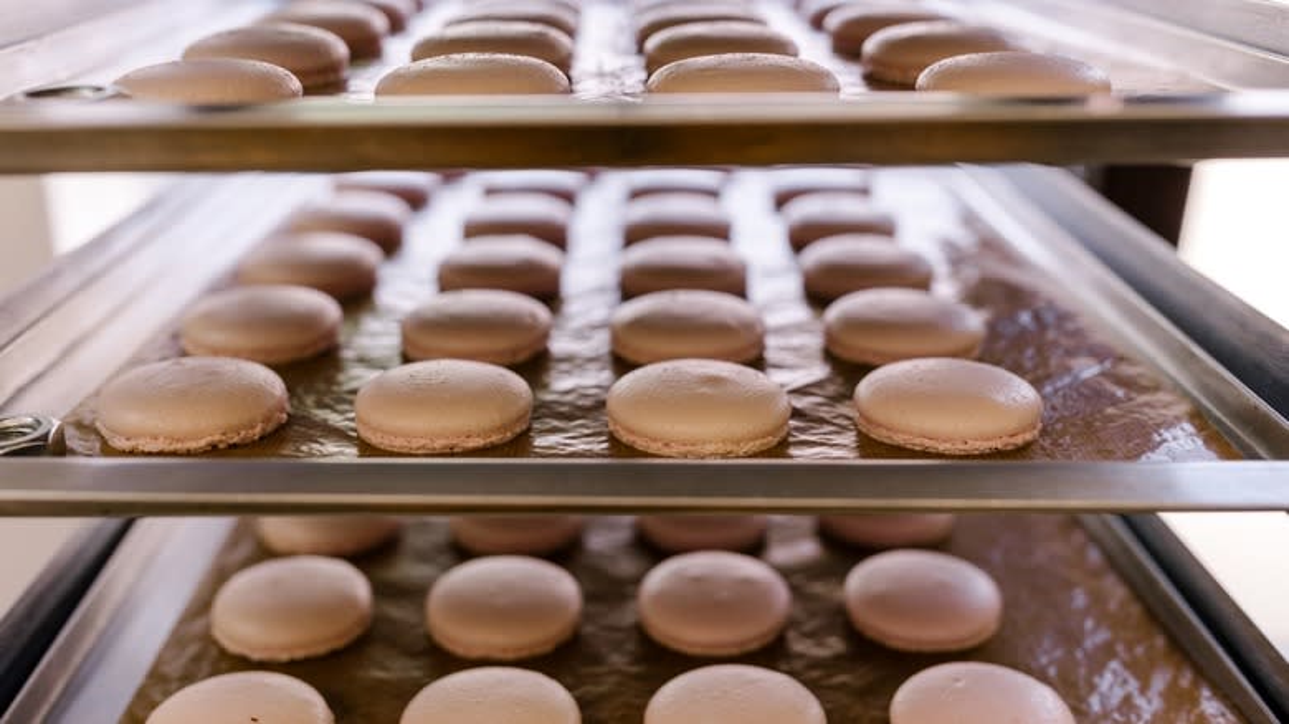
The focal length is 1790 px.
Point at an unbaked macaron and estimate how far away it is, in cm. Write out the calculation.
Pixel: (190, 405)
Opposite edges: (98, 414), (286, 397)
Apparent size = √((286 - 98)² + (414 - 397)²) = 189 px
Actual size ≈ 4.7 cm
Depth = focal length · actual size / apparent size = 1790 · 4.7 / 189 = 44.5 cm
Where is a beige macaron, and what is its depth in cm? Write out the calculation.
Pixel: (1015, 75)
Opposite edges: (917, 76), (1109, 76)
Apparent size = 1109 - 917 = 192 px
Actual size ≈ 4.4 cm
Depth = focal length · actual size / apparent size = 1790 · 4.4 / 192 = 41.0 cm
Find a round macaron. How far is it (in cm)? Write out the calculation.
Pixel: (475, 76)
Opposite edges: (377, 83), (567, 76)
Apparent size = √((567 - 377)² + (83 - 76)²) = 190 px
Actual size ≈ 4.4 cm
Depth = focal length · actual size / apparent size = 1790 · 4.4 / 190 = 41.5 cm
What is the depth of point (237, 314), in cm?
51.7
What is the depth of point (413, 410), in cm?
44.8
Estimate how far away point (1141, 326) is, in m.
0.512
